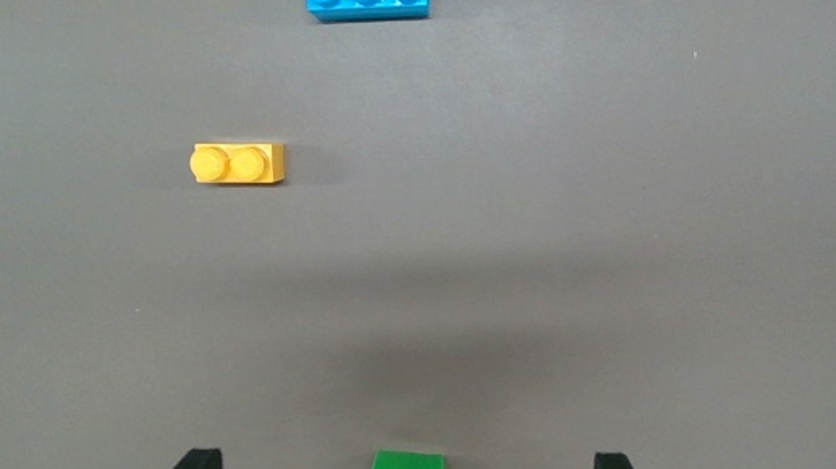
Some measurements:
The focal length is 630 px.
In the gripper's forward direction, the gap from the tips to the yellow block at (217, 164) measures 13in.
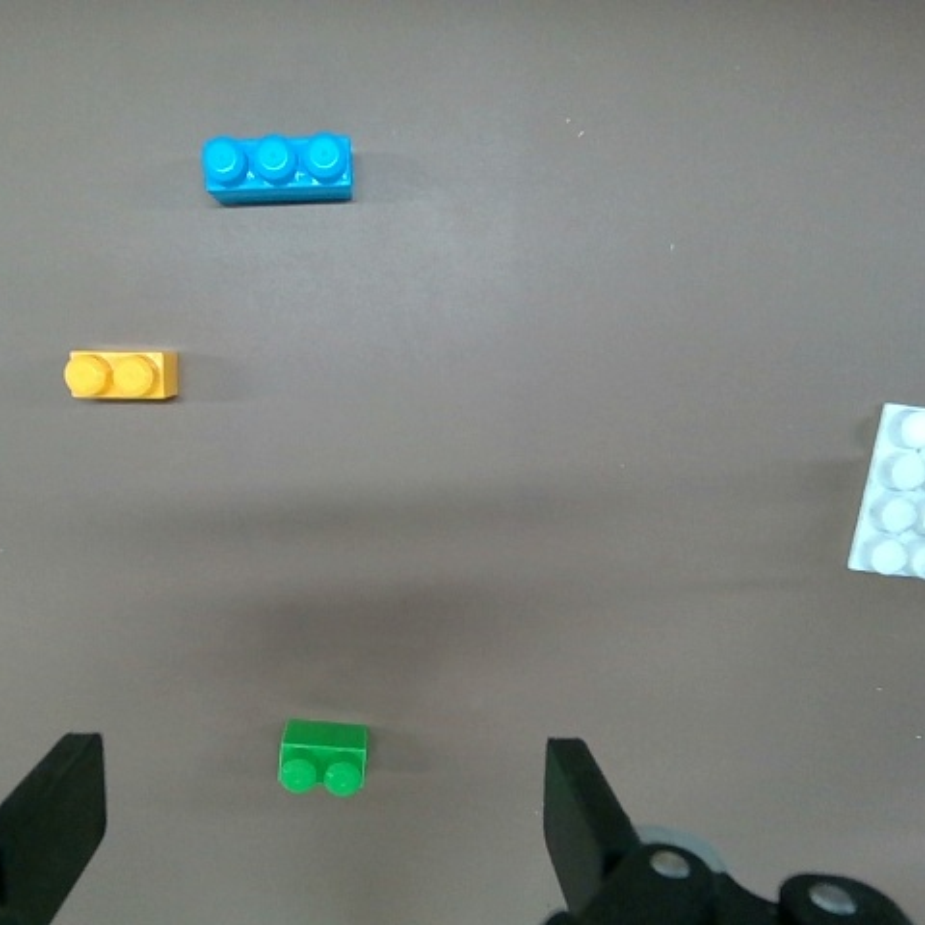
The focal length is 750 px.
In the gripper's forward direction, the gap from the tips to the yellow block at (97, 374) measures 13in.
